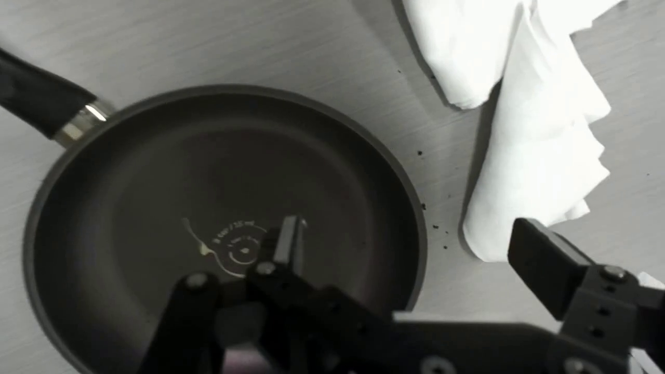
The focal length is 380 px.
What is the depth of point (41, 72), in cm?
24.1
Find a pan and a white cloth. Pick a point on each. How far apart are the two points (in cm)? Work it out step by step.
Pan: pixel (183, 172), depth ≈ 32.9 cm
White cloth: pixel (541, 172), depth ≈ 32.6 cm
Difference across the image ≈ 30.7 cm
Depth difference = 32.9 − 32.6 = 0.3 cm
Straight-line distance = √(difference across the image² + depth difference²) = √(30.7² + 0.3²) = 30.7 cm
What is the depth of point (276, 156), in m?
0.33
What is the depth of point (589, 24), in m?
0.32
